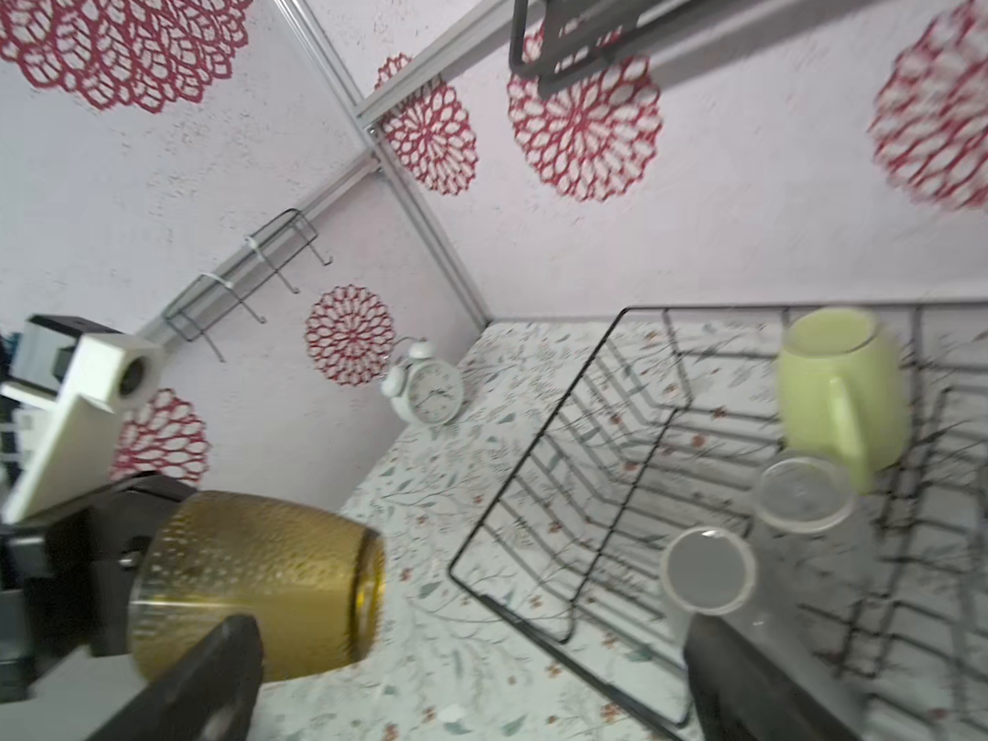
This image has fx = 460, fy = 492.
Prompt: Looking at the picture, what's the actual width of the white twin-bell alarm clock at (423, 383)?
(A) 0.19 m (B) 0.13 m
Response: (B)

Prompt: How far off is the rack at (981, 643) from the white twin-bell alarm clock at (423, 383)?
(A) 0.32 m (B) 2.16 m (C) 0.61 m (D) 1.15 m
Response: (C)

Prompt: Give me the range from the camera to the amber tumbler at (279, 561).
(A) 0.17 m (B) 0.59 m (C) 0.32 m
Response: (A)

